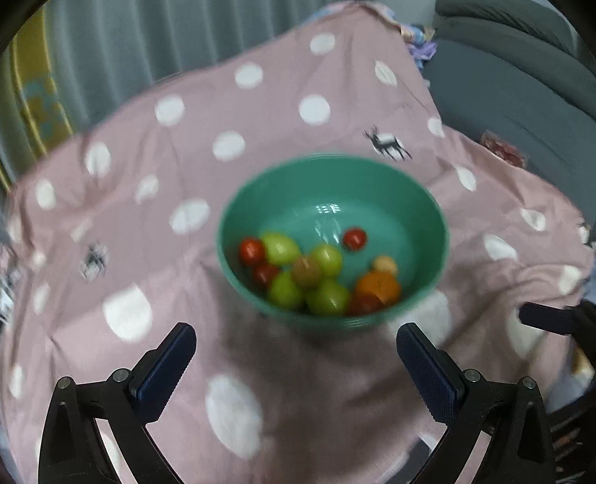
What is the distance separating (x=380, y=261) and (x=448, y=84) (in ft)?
1.939

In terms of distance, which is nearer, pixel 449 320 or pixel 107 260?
pixel 449 320

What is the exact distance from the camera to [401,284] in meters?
0.217

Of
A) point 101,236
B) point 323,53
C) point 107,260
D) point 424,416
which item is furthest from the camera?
point 323,53

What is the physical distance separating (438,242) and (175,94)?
57.9 centimetres

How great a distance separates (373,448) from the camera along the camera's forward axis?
117mm

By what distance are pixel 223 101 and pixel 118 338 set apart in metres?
0.498

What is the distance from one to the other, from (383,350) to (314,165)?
0.213m

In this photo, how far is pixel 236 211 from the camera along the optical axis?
228mm

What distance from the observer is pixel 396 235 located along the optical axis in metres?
0.259

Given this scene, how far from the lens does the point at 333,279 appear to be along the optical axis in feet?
0.723

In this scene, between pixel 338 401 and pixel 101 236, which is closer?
pixel 338 401

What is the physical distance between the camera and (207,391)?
0.547ft

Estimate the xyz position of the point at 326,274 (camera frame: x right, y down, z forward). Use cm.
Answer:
(2.6, 3.0, 21.5)

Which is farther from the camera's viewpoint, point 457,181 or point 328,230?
point 457,181

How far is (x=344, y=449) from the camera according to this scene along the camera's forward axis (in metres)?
0.120

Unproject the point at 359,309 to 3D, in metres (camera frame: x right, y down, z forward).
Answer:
(0.048, 0.053, 0.179)

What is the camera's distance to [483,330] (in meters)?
0.163

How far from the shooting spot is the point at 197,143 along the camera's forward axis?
0.455m

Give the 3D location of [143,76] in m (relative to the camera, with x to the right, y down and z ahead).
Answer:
(-0.566, -0.623, 0.582)

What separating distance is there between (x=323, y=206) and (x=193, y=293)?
0.608ft

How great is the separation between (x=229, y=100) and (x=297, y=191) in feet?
1.139

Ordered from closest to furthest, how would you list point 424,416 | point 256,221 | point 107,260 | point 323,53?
1. point 424,416
2. point 256,221
3. point 107,260
4. point 323,53
